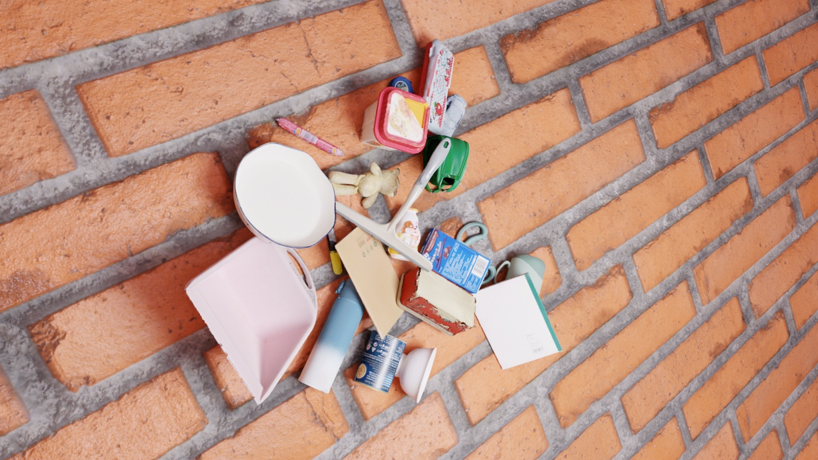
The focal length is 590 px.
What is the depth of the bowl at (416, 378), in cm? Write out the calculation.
Opposite edges: (436, 347), (416, 401)
True size parallel to the image plane ≈ 11.9 cm
Size in pixels = sqrt((436 - 416)^2 + (401 - 347)^2) = 58 px
Depth = focal length * true size / size in pixels = 590 * 11.9 / 58 = 121.1 cm
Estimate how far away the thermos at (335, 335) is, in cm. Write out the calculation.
Opposite edges: (352, 282), (308, 386)
True size parallel to the image plane ≈ 21.9 cm
Size in pixels = sqrt((352 - 308)^2 + (386 - 282)^2) = 113 px
Depth = focal length * true size / size in pixels = 590 * 21.9 / 113 = 114.3 cm
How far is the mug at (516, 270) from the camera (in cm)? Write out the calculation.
Opposite edges: (496, 269), (542, 286)
True size parallel to the image plane ≈ 11.4 cm
Size in pixels = sqrt((542 - 496)^2 + (286 - 269)^2) = 49 px
Depth = focal length * true size / size in pixels = 590 * 11.4 / 49 = 137.3 cm
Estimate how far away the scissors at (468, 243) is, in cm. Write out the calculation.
Opposite edges: (466, 223), (494, 277)
True size parallel to the image plane ≈ 13.8 cm
Size in pixels = sqrt((494 - 466)^2 + (277 - 223)^2) = 61 px
Depth = focal length * true size / size in pixels = 590 * 13.8 / 61 = 133.5 cm
